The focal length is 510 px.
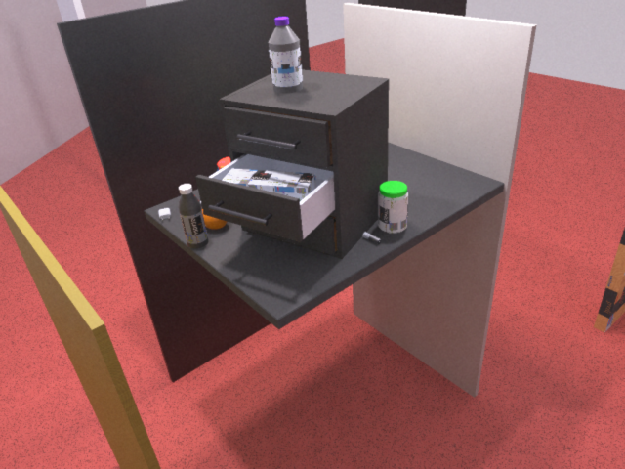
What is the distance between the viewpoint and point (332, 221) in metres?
1.176

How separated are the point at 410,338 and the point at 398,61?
1128 millimetres

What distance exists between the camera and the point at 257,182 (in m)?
1.151

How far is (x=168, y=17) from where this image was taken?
1.558 meters

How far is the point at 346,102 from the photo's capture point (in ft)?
3.606

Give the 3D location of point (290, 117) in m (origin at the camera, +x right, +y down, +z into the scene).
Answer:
(-0.046, -0.246, 1.083)

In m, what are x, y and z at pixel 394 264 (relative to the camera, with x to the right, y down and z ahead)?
(0.323, 0.118, 2.038)

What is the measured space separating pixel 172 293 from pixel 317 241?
0.948 meters

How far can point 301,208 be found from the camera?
3.422 ft

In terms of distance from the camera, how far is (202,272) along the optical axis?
2024mm

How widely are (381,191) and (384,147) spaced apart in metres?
0.118

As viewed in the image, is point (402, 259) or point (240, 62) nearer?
point (240, 62)

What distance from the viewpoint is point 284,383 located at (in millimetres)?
2105

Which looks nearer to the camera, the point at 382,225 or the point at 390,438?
the point at 382,225

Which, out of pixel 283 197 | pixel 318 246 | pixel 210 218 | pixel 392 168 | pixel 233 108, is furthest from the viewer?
pixel 392 168

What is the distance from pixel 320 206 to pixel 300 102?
23.2 centimetres

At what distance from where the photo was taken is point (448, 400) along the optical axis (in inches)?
78.02
